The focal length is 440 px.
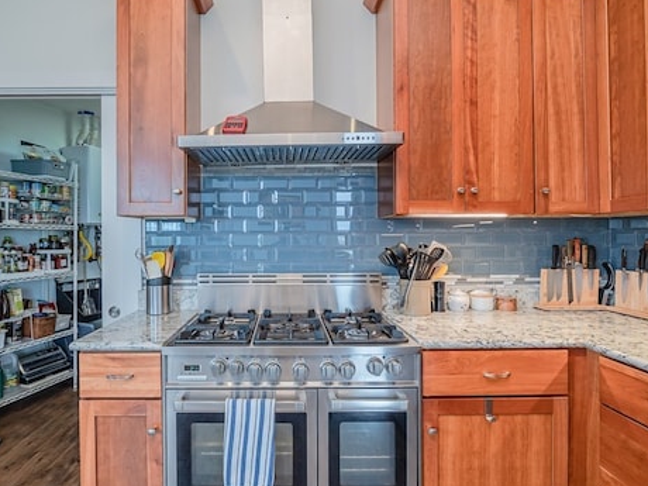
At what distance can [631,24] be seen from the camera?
6.00ft

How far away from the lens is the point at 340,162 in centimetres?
232

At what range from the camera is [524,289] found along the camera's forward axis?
2.37 metres

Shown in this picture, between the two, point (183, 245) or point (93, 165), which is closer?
point (183, 245)

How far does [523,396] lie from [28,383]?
3745 mm

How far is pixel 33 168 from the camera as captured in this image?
148 inches

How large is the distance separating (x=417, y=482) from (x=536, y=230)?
143 centimetres

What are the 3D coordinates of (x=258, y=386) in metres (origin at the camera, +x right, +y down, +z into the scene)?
(-0.25, 0.53, 1.63)

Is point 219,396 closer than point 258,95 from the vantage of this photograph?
Yes

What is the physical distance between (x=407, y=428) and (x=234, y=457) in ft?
2.09

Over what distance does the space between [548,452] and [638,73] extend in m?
1.50

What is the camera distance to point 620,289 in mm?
2190

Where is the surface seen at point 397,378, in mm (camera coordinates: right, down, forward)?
(271, 500, 1655)

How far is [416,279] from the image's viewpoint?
211cm

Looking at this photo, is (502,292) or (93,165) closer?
(502,292)

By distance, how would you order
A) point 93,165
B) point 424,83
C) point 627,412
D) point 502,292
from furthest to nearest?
point 93,165
point 502,292
point 424,83
point 627,412

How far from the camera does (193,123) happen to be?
2122 mm

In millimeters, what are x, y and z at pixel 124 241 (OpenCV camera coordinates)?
(-1084, -8, 2350)

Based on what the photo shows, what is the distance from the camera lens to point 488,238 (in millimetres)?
2389

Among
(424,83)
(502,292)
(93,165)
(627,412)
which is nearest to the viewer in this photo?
(627,412)

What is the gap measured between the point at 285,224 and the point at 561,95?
1.42 meters

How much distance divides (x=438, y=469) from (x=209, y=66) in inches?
85.3

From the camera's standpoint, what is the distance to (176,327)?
1.91 metres
